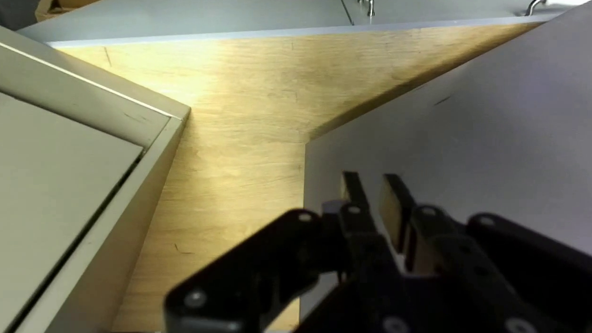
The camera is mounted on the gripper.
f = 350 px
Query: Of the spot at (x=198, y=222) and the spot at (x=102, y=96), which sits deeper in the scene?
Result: spot at (x=198, y=222)
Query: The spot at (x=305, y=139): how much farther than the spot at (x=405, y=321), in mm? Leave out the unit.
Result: 468
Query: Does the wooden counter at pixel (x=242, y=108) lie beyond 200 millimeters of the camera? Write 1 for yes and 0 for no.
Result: 1
